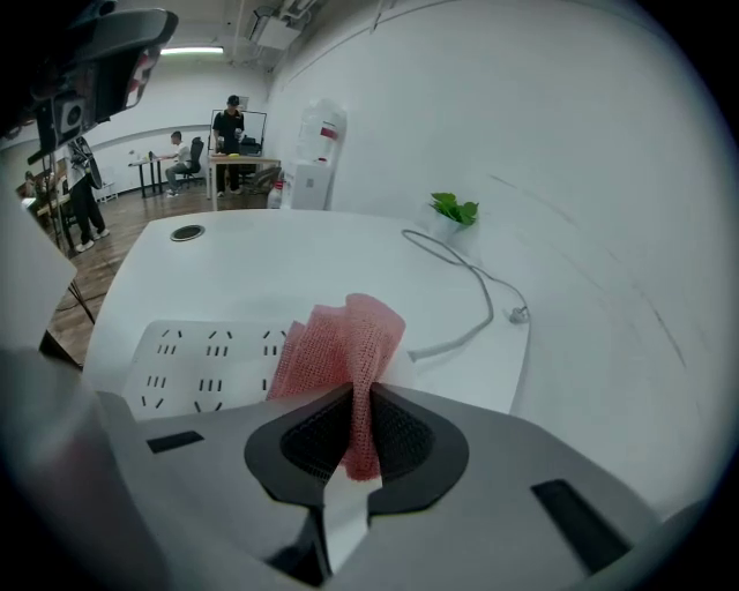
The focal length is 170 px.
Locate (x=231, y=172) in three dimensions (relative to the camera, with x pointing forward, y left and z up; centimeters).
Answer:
(240.4, 261.0, 238.9)

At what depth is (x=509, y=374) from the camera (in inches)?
8.52

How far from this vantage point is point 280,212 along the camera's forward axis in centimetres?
38.5

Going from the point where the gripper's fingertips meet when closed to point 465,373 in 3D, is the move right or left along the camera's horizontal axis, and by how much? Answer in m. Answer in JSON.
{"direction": "right", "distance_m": 0.131}

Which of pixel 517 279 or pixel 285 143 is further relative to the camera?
pixel 285 143

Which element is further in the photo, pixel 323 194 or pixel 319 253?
pixel 323 194

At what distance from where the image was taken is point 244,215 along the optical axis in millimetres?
327

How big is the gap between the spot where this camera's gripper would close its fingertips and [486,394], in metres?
0.18

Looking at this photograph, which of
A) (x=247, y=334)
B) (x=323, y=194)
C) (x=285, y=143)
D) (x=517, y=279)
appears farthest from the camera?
(x=285, y=143)

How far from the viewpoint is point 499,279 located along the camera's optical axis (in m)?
0.55

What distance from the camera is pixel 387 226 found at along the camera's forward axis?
549mm

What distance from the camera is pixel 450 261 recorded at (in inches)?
19.29

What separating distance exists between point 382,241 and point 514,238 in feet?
1.54

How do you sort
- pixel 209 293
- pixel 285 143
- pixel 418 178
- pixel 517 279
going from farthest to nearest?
1. pixel 285 143
2. pixel 418 178
3. pixel 517 279
4. pixel 209 293

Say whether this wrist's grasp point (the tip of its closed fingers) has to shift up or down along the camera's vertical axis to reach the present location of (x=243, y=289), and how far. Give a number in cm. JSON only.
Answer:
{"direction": "up", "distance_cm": 6.3}

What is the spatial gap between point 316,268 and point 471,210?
59.0cm

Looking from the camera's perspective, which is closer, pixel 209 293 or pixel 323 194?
pixel 209 293

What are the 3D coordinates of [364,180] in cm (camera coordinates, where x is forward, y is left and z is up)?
(95.8, 2.5, 71.8)

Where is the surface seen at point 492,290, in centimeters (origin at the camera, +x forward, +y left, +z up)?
(44.2, -35.7, 2.1)

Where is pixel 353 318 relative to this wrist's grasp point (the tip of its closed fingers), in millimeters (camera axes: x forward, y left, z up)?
(17, 3, 38)

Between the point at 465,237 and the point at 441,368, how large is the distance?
0.61 m

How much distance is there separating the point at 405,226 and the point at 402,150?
0.47 meters

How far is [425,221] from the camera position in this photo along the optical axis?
722 mm

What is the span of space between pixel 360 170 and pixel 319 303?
1102 mm

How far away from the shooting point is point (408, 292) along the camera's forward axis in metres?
0.29

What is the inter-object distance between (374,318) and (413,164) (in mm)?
884

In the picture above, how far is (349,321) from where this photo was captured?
0.12 meters
